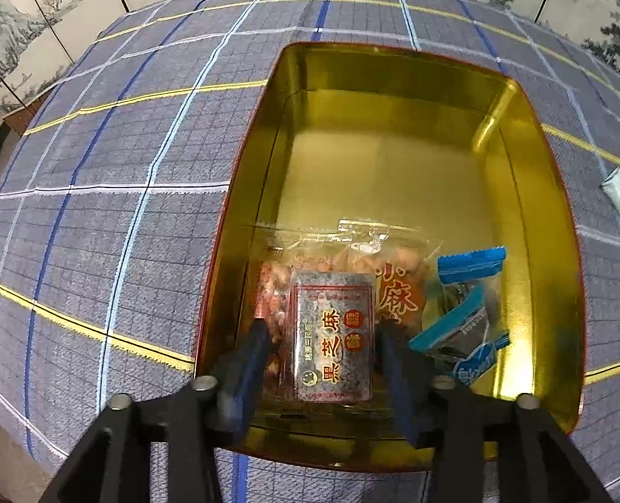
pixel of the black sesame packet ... (332, 338)
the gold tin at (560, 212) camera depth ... 12.0 centimeters
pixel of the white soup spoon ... not in the image
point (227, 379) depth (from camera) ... 7.9 centimeters
